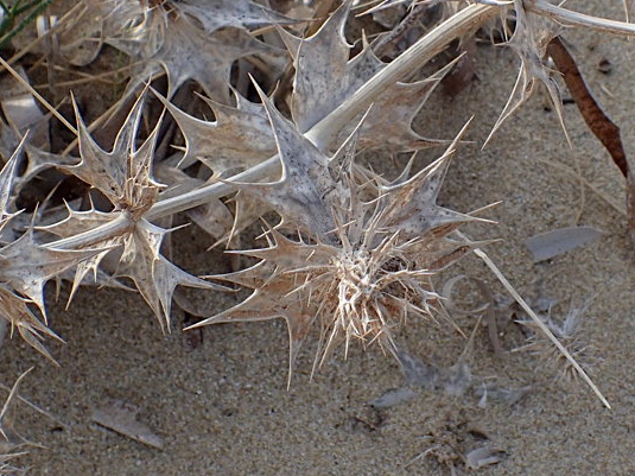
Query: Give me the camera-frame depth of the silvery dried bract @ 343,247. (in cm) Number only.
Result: 37.8
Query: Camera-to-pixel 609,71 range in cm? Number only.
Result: 61.0
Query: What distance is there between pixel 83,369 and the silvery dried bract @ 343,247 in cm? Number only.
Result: 20.0
